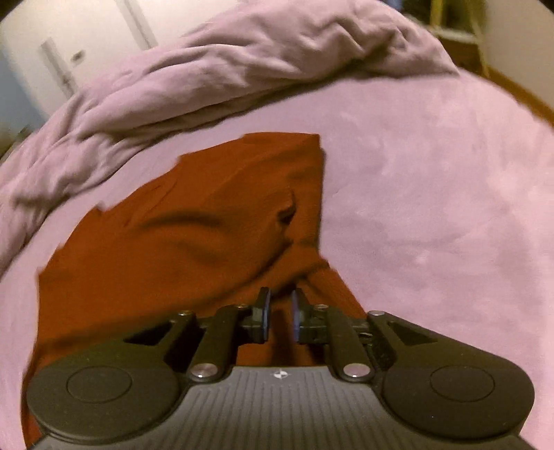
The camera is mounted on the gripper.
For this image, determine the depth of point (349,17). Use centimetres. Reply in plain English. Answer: From the viewpoint of this photo, point (349,17) is 26.7 cm away.
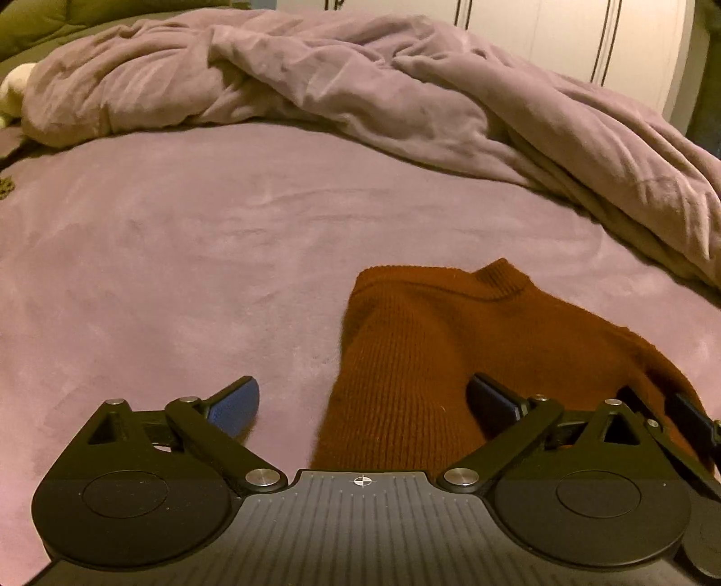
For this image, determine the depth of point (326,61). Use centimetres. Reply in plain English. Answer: From the viewpoint of this photo, point (326,61) is 38.9 cm away.
